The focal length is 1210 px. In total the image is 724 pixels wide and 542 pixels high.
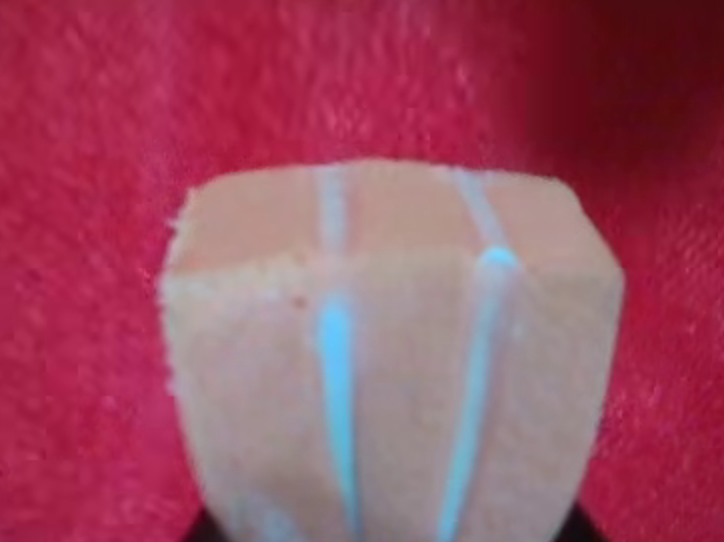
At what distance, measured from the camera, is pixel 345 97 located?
201mm

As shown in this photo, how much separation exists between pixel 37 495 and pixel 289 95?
95 mm

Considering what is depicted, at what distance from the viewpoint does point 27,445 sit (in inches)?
9.09

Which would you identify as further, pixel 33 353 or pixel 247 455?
pixel 33 353

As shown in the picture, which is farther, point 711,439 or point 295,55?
point 711,439

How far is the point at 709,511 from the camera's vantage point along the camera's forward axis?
0.23 meters

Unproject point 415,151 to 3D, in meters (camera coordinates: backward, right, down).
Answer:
(-0.205, 0.009, -0.020)

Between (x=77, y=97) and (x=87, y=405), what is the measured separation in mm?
60

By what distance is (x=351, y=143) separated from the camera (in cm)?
20.5

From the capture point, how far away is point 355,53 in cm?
19.8

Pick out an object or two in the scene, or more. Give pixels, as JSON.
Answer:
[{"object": "block", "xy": [385, 357]}]

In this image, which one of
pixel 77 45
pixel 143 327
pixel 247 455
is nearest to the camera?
pixel 247 455

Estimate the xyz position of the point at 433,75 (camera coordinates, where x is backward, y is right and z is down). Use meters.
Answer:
(-0.199, 0.012, -0.032)

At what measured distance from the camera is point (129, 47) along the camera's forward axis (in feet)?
0.65

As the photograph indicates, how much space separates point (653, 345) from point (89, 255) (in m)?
0.10

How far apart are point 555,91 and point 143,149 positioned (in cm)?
7.0

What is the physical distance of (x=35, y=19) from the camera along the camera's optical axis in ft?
0.64

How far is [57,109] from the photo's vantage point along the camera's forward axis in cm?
20.2
